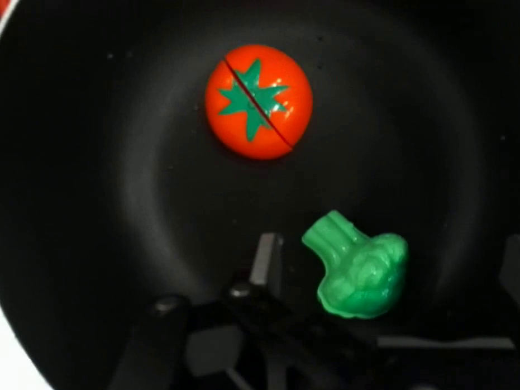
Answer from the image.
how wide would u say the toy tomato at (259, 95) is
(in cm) 5.8 cm
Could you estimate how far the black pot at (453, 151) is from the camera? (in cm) 23.0 cm
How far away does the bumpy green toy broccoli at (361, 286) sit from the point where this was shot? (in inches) 8.4 in
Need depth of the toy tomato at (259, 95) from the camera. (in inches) 8.4 in
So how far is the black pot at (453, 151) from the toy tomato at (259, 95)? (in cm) 11.1 cm
